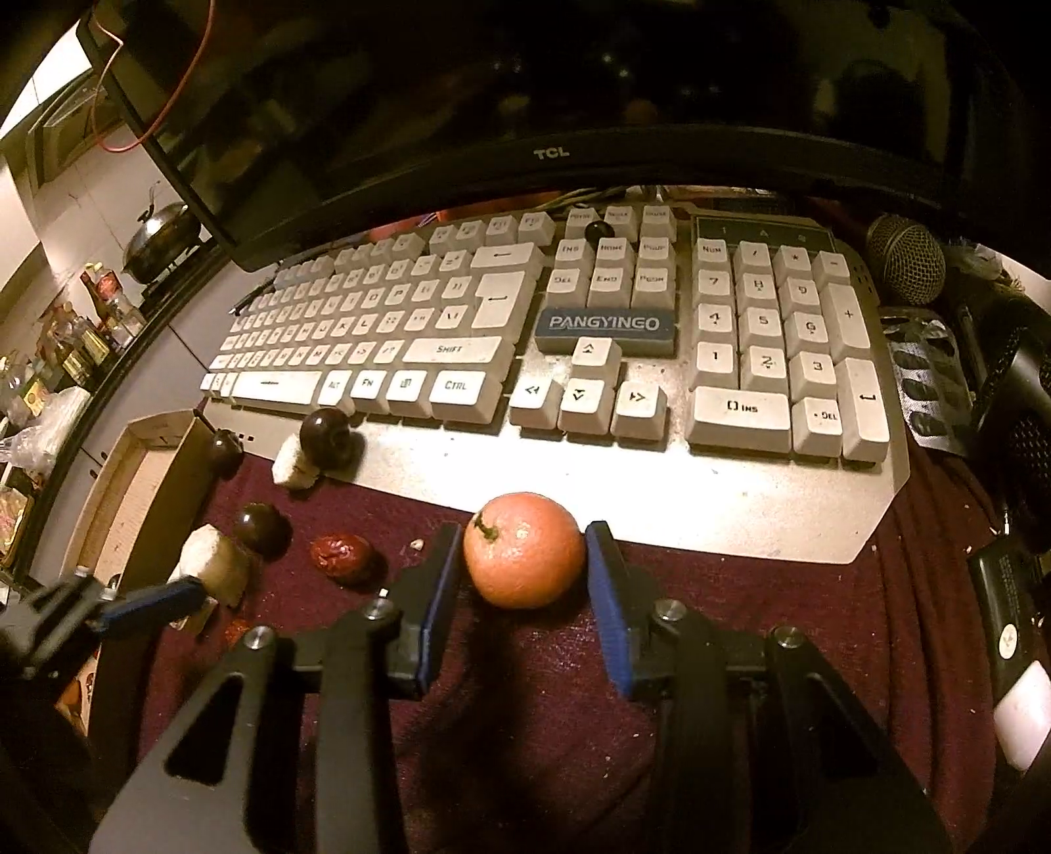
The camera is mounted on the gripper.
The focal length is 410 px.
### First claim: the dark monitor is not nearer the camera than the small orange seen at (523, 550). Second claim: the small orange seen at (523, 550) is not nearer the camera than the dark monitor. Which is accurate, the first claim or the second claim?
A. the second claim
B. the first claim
B

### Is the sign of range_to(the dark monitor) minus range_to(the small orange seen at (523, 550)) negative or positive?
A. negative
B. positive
B

